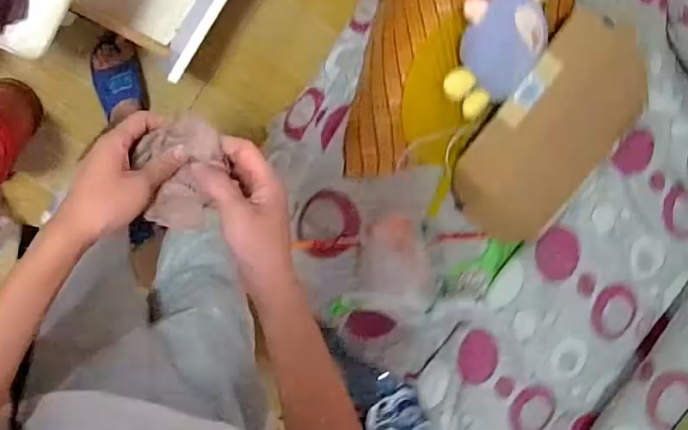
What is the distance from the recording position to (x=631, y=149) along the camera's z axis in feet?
3.122

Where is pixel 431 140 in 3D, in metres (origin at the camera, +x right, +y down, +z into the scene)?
(0.151, -0.122, 0.890)

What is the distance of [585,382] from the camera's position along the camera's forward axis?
0.981 metres

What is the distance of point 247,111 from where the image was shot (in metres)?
1.181

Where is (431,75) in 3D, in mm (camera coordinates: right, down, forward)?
(151, -223, 845)

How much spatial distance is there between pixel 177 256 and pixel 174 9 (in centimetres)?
48.2

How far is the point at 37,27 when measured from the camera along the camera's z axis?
0.537 metres

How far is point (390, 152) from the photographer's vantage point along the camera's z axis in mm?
891

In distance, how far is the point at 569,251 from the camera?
102.2 centimetres

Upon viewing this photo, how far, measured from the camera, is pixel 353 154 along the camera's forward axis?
895 mm

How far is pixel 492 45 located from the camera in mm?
801

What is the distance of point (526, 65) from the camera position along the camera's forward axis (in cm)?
82.2

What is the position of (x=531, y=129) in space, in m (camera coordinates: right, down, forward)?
(0.344, -0.144, 0.902)
